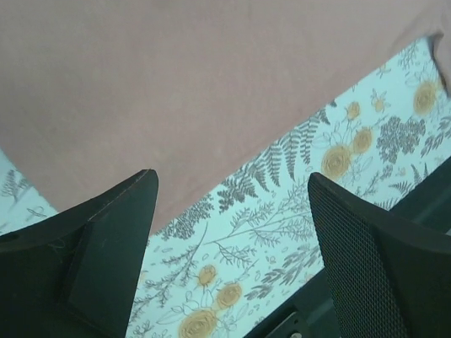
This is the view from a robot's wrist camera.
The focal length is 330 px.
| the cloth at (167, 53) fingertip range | 5 inches |
